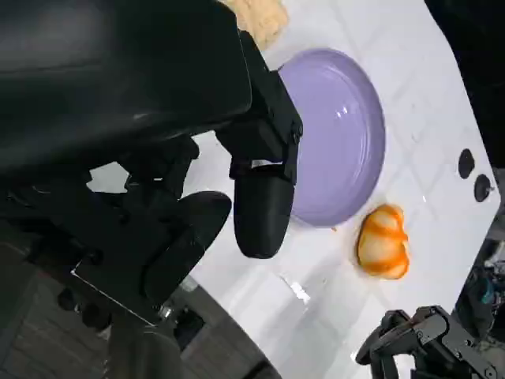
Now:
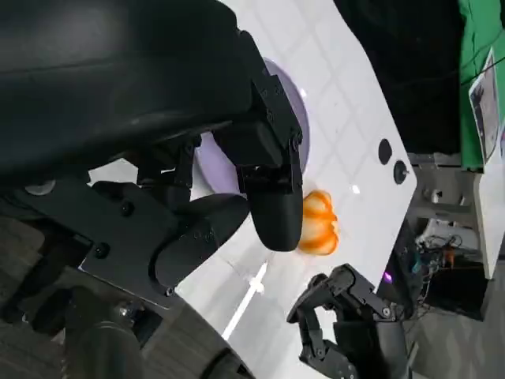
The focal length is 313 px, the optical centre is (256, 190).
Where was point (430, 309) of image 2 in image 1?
[495, 344]
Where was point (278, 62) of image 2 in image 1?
[355, 59]
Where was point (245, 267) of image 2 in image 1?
[301, 284]
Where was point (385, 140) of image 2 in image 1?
[467, 150]
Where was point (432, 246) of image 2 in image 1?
[501, 272]
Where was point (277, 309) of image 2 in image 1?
[332, 332]
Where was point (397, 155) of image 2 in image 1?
[480, 168]
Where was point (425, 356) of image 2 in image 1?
out of view
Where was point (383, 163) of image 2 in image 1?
[464, 176]
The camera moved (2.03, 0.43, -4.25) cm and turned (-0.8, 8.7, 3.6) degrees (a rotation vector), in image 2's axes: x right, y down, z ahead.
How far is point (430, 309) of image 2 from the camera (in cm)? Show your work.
Same point in image 1: (495, 344)
Lens distortion: small
With the camera's turn undone = (495, 344) rotated by (0.8, -8.7, -3.6) degrees = (434, 312)
Shift in x = 434 - 430 = 4 px, too small to triangulate
Estimated depth ~ 231.0 cm
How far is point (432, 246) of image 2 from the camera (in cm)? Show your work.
Same point in image 1: (501, 272)
Lens distortion: small
With the camera's turn undone = (501, 272) rotated by (0.8, -8.7, -3.6) degrees = (435, 247)
Shift in x = 435 - 432 = 3 px, too small to triangulate
Estimated depth ~ 224.1 cm
